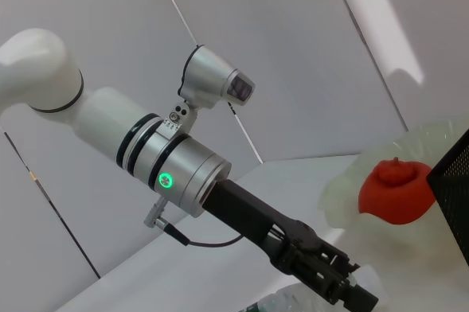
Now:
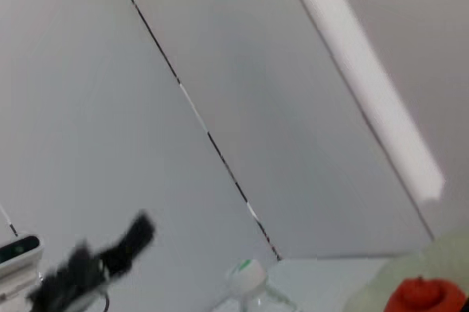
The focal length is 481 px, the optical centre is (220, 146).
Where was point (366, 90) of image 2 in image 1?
out of view
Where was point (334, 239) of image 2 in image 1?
[314, 139]
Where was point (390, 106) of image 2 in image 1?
[377, 0]
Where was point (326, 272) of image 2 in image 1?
[305, 169]
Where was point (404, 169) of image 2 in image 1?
[385, 65]
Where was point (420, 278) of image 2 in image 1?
[396, 159]
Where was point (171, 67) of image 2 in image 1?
out of view
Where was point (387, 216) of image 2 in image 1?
[366, 113]
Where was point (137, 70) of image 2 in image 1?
out of view
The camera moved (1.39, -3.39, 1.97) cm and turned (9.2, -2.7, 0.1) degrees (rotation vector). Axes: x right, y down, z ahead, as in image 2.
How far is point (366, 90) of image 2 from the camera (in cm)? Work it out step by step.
In image 1: out of view, so can't triangulate
Depth by eye ≈ 61.5 cm
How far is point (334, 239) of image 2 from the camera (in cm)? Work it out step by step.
In image 1: (314, 139)
Lens distortion: small
With the camera's turn undone = (314, 139) rotated by (-9.2, 2.7, -0.1) degrees = (339, 217)
Shift in y = 217 - 239 = -22 px
Pixels from centre = 217 - 146 = 71 px
Depth = (focal length * move down - pixels from centre * move ahead) / shift = (481 * (-3.39) - 71 * 1.97) / (-22) = (-1630.59 - 139.87) / (-22) = -1770.46 / (-22) = 80.5 cm
